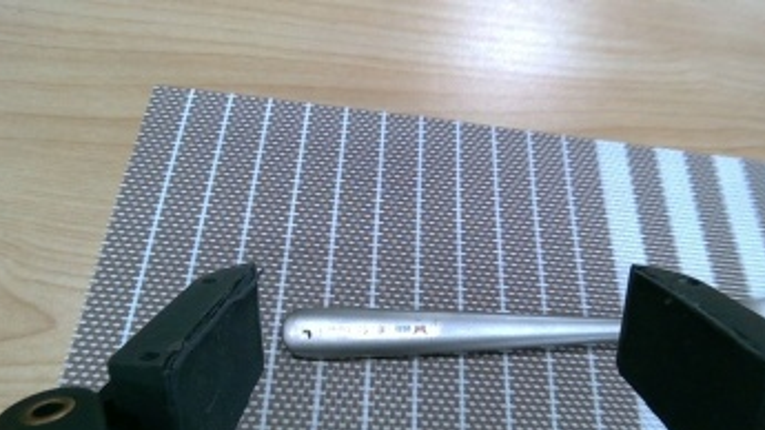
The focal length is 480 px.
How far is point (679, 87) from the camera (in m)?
0.190
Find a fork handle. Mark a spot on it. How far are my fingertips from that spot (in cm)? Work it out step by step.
Where the fingertips would meet: at (440, 298), depth ≈ 11.4 cm
Fork handle: at (324, 333), depth ≈ 12.8 cm
Ahead = object depth - fingertip depth = 12.8 - 11.4 = 1.4 cm
Right of the fingertips ≈ -2.9 cm
Down from the fingertips ≈ 1.0 cm
Straight-line distance = √(ahead² + right² + down²) = √(1.4² + (-2.9)² + 1.0²) = 3.4 cm
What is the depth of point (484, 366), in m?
0.134
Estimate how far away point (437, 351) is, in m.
0.133
